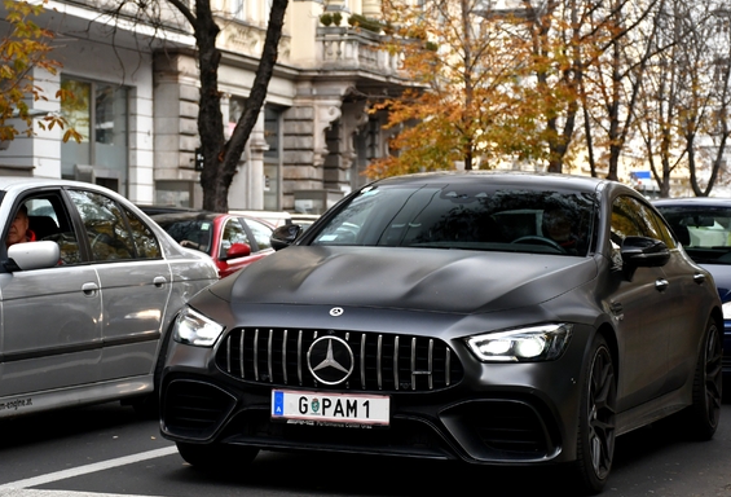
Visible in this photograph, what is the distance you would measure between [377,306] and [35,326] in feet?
10.2

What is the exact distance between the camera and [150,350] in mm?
12774

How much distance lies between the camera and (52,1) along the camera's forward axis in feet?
118

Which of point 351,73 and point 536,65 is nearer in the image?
point 536,65

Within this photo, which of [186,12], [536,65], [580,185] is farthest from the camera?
[536,65]

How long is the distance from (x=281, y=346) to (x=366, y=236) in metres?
1.71

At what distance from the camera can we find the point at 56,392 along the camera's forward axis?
11464 mm

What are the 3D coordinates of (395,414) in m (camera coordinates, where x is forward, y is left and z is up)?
(8.47, -0.13, -0.70)

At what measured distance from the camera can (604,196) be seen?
10631 millimetres

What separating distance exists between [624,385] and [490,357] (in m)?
1.50

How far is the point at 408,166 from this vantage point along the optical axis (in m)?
46.2

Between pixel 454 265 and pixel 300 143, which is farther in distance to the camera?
pixel 300 143

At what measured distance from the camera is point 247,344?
8.76 m

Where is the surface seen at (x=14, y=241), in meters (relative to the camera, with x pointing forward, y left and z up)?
(11.96, 2.09, 0.04)

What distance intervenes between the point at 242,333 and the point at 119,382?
3700 mm

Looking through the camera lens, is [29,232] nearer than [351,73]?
Yes

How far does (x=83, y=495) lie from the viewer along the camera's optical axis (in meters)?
8.89

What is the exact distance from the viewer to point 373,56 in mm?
57660

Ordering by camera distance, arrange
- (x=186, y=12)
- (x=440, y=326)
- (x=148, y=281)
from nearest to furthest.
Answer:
1. (x=440, y=326)
2. (x=148, y=281)
3. (x=186, y=12)

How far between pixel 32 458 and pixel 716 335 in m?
4.42

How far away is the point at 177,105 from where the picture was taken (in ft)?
150

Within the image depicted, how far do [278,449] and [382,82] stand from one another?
162 feet

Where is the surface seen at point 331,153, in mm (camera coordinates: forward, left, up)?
(60437, 1011, 2857)
